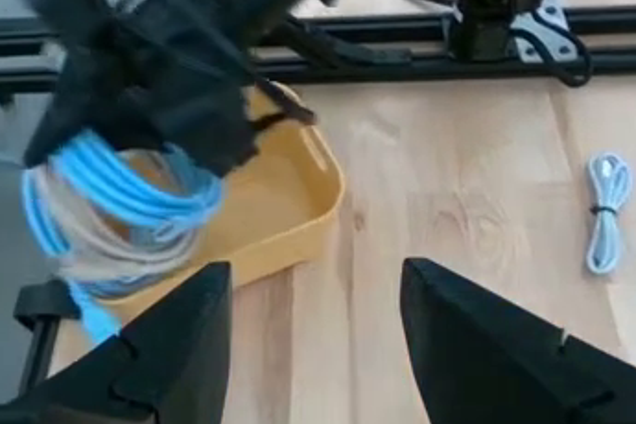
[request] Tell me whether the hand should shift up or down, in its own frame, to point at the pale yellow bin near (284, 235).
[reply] Down.
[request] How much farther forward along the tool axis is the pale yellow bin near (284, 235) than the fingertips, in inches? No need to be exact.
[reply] Roughly 11 inches.
